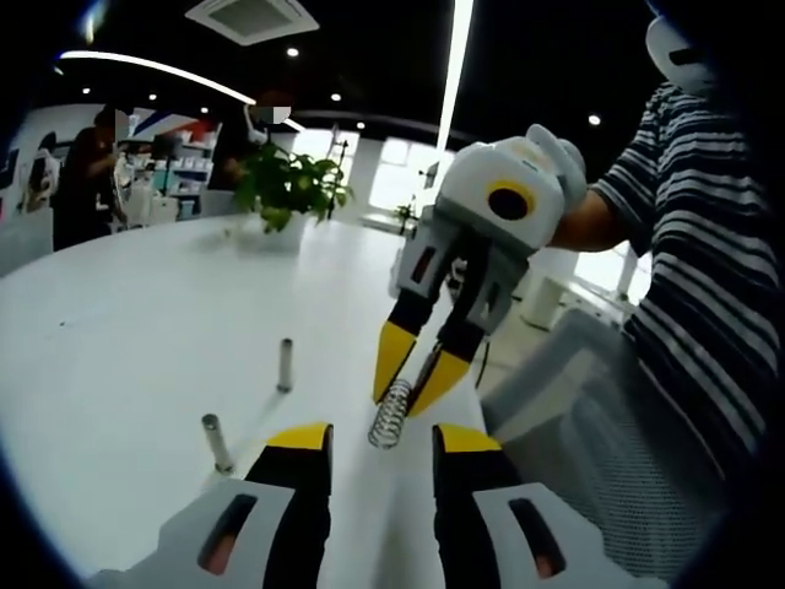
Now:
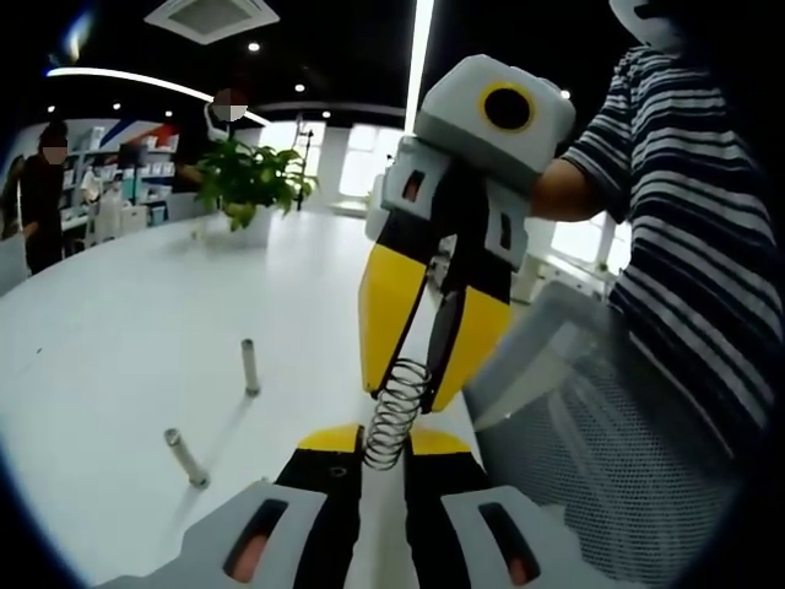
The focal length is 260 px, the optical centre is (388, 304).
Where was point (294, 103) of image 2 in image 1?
[330, 112]
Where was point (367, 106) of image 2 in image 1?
[401, 120]
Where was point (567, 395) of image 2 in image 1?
[577, 416]
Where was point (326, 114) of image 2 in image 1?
[361, 125]
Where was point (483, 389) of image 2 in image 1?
[501, 405]
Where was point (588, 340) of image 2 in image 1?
[601, 365]
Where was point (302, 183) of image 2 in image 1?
[334, 192]
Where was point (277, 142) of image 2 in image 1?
[313, 150]
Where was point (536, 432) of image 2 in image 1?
[546, 449]
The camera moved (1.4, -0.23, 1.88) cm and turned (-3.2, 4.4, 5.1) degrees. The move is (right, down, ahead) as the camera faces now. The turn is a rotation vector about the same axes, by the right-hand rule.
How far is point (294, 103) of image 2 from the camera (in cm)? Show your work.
Same point in image 1: (330, 112)
Lens distortion: too large to triangulate
Estimated depth ≈ 346.8 cm
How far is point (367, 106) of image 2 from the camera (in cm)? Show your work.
Same point in image 1: (401, 120)
Lens distortion: too large to triangulate
Estimated depth ≈ 351.0 cm
